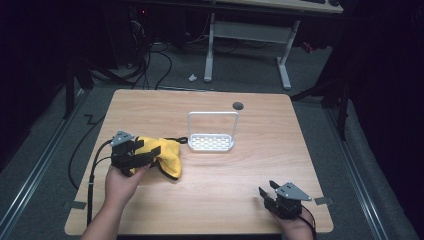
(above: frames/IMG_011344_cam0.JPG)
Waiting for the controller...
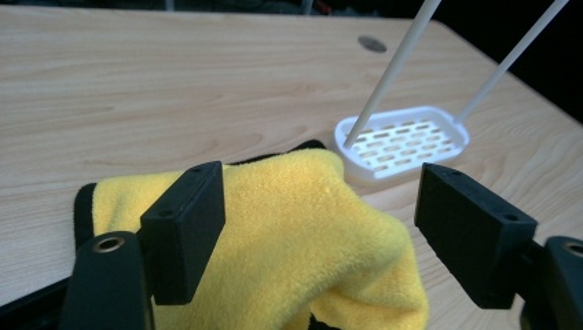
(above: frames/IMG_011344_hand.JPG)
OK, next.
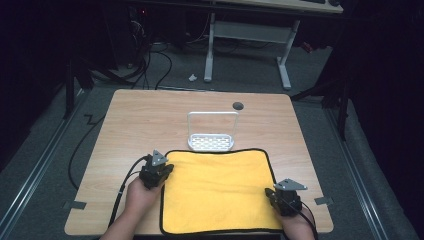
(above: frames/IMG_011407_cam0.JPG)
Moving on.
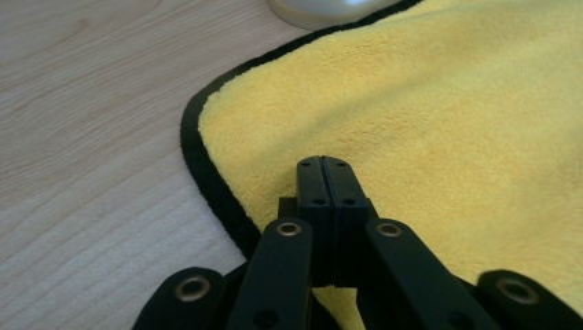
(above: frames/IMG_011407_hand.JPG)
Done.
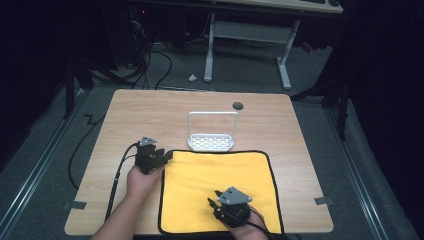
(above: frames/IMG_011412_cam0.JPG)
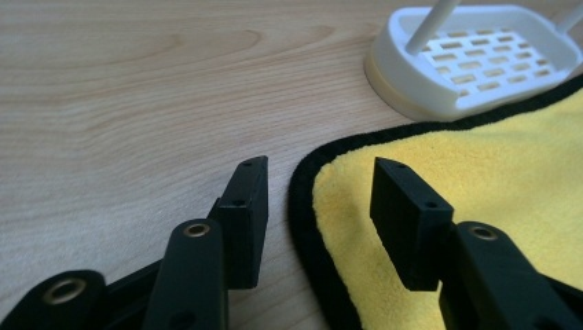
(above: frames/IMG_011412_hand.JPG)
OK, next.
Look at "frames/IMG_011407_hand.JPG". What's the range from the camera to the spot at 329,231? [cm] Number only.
7.6
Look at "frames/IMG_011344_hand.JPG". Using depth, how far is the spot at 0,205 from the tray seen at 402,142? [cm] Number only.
32.5
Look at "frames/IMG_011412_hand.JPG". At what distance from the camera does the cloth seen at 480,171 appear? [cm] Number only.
14.9
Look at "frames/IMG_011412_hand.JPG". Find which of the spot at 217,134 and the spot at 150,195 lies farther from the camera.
spot at 217,134
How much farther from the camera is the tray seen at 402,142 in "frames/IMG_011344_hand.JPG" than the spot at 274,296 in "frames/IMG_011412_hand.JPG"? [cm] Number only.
21.0
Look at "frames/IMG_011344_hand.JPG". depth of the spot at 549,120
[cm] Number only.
45.3
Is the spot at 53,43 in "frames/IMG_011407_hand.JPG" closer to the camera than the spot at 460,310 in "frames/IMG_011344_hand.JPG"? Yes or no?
Yes.
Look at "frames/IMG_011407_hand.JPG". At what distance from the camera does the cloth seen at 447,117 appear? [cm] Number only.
12.9
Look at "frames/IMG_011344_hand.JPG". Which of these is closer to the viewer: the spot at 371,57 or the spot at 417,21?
spot at 417,21
